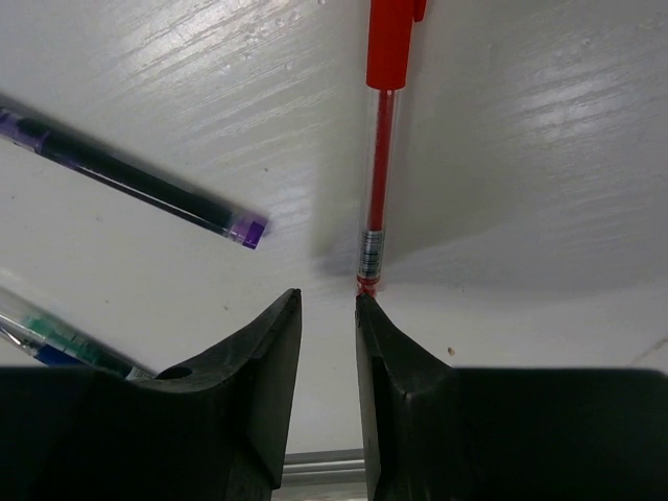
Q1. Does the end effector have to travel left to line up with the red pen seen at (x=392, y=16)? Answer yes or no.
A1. No.

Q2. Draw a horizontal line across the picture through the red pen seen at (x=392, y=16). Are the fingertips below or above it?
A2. Below.

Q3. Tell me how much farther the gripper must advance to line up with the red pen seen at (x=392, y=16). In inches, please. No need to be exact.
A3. 1

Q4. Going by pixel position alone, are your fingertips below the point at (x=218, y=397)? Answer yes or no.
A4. No.

